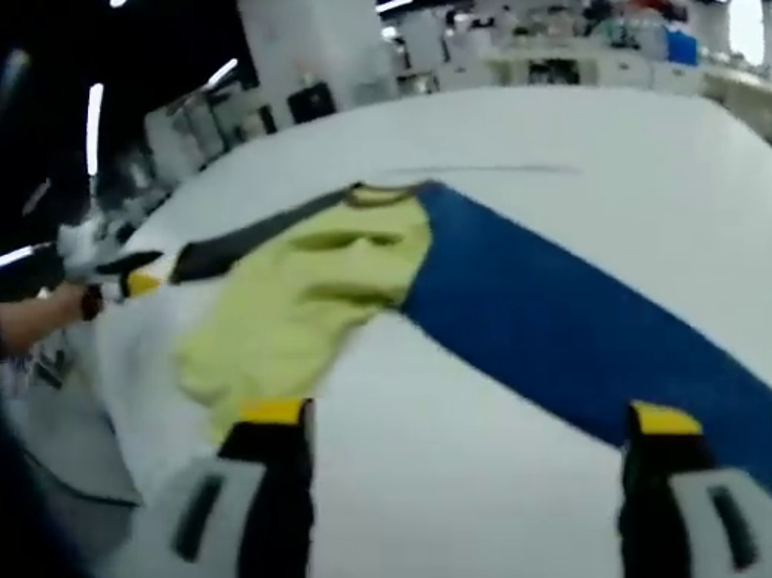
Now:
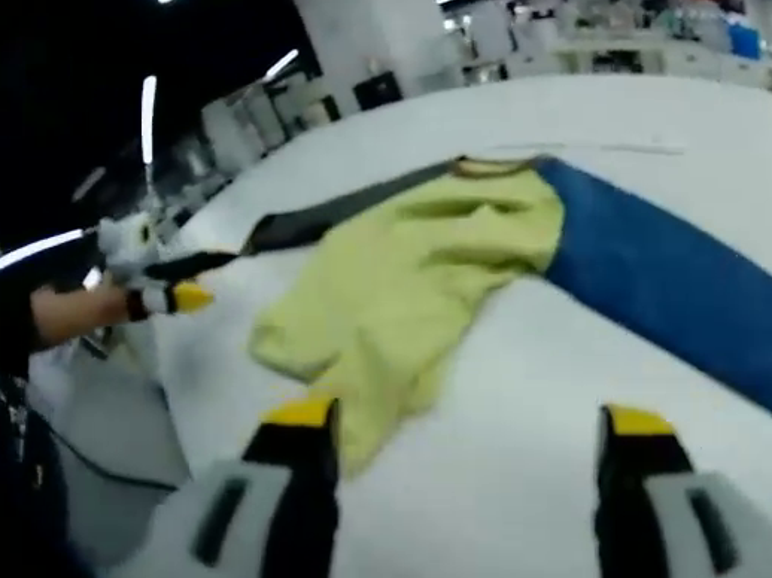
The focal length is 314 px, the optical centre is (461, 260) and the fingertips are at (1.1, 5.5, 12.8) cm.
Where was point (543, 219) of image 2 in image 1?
[409, 252]
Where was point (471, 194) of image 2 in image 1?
[352, 226]
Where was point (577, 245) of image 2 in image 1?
[436, 278]
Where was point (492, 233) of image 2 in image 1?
[359, 268]
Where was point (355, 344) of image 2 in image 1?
[241, 376]
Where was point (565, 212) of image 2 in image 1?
[432, 244]
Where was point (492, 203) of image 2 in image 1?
[368, 235]
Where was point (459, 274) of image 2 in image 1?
[328, 310]
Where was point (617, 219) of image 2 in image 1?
[485, 249]
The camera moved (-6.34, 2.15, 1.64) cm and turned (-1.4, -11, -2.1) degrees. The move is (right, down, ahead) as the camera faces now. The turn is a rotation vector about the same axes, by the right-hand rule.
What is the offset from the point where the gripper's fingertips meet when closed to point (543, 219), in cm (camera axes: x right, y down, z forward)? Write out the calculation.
Same point in image 1: (409, 252)
Lens distortion: small
Corrected for the turn = (409, 252) rotated by (1.4, 11, 2.1) degrees = (470, 244)
Shift in x = 470 - 543 = -73 px
Pixels from centre = 470 - 461 = 9 px
Depth = (focal length * move right - pixels from centre * move ahead) / shift = (314 * (-6.34) - 9 * 1.64) / (-73) = (-1990.76 - 14.76) / (-73) = -2005.52 / (-73) = 27.5 cm
Right of the camera ~ 7.3 cm
Down from the camera ~ -3.7 cm
From the fingertips = (right, down, depth) - fingertips = (7.3, -3.7, 27.5) - (1.1, 5.5, 12.8) = (6.2, -9.2, 14.7) cm
Between the fingers? no
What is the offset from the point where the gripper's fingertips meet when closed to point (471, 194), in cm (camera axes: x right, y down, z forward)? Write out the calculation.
Same point in image 1: (352, 226)
Lens distortion: too large to triangulate
Depth ~ 32.9 cm
Right of the camera ~ 1.0 cm
Down from the camera ~ -7.1 cm
From the fingertips = (right, down, depth) - fingertips = (1.0, -7.1, 32.9) - (1.1, 5.5, 12.8) = (-0.1, -12.6, 20.1) cm
Between the fingers? no
